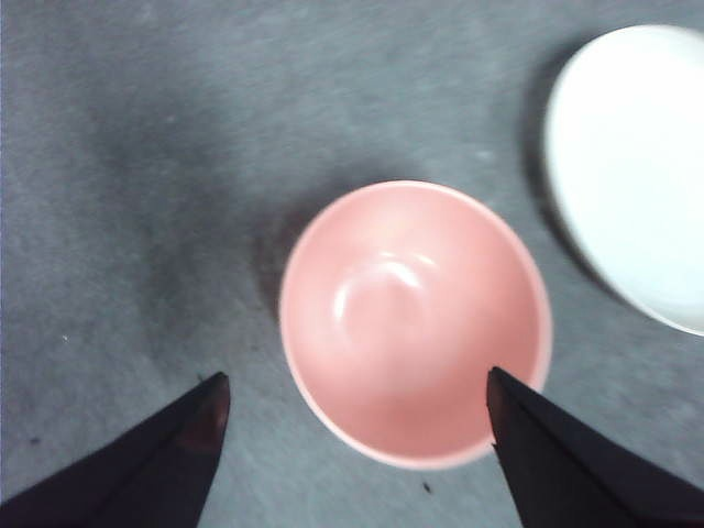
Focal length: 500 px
What two moves in the plane normal to the approach direction would put the TCP in line with the white plate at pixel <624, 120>?
Slide 172 mm to the right and 44 mm up.
how much left or right till im lined up with the bowl at pixel <414, 292>
About 28 mm to the right, I think.
How much does the wrist need to advance for the fingertips to be even with the bowl at pixel <414, 292>?
Approximately 142 mm.
How far ahead of the fingertips, in the direction they point, is the white plate?
Approx. 237 mm.
